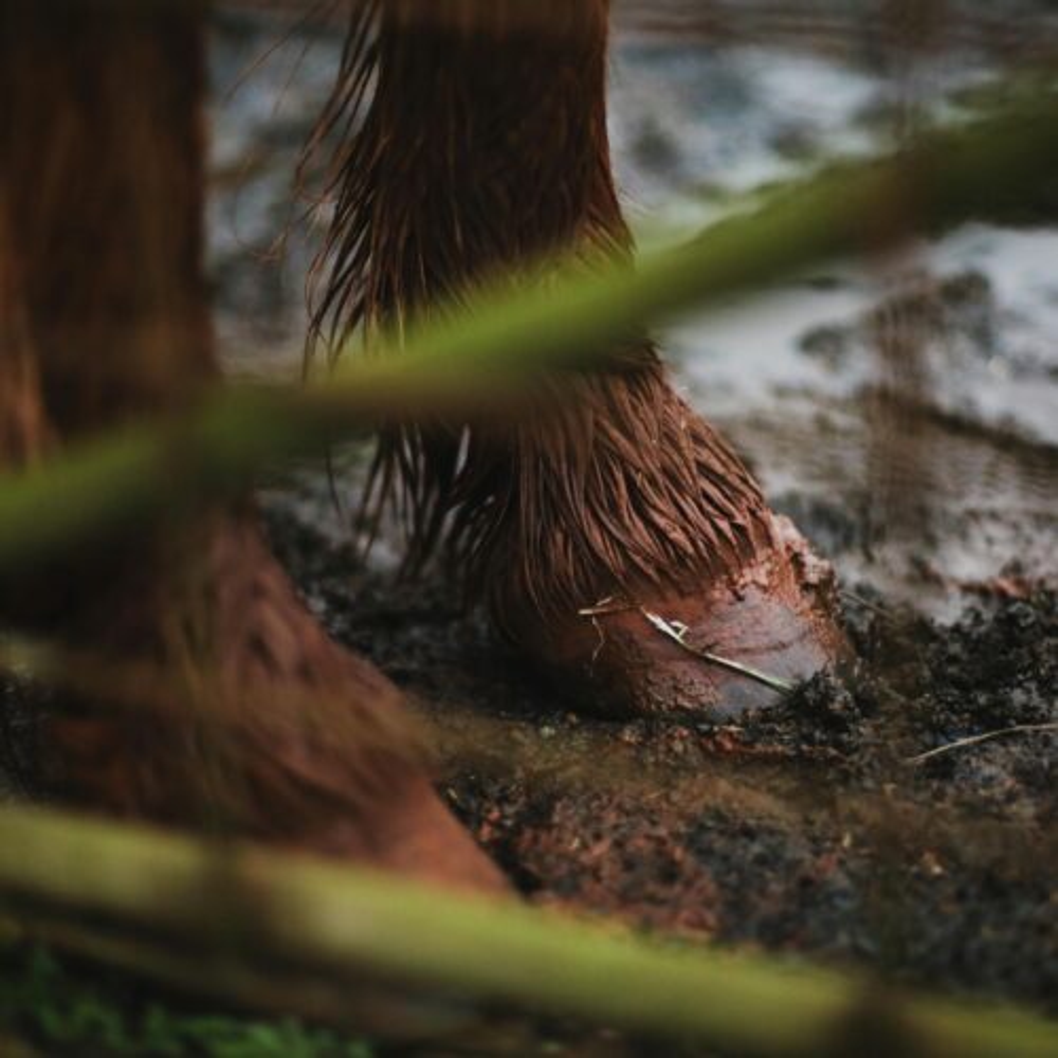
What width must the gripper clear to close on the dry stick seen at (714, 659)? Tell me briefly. About 0.004 m across.
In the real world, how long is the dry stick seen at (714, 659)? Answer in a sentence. It's 0.065 m long.
